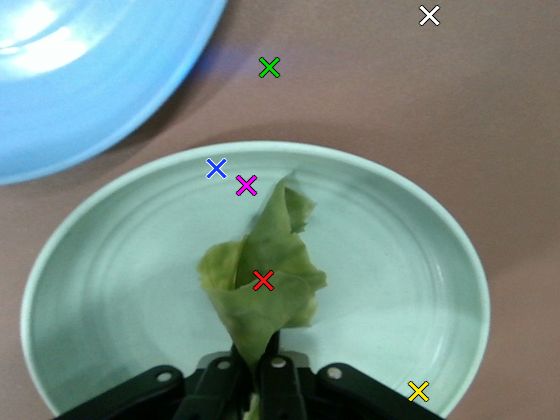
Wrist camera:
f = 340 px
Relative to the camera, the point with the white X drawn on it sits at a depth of 12.0 cm.
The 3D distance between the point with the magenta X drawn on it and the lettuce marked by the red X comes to 3.6 cm.
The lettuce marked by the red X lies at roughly 12.2 cm from the camera.
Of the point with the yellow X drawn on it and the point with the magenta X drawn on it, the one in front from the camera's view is the point with the magenta X drawn on it.
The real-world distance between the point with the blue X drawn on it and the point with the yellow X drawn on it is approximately 14.8 cm.
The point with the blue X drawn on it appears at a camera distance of 12.5 cm.
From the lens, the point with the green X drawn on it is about 12.4 cm away.
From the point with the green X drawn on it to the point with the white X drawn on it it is 6.0 cm.
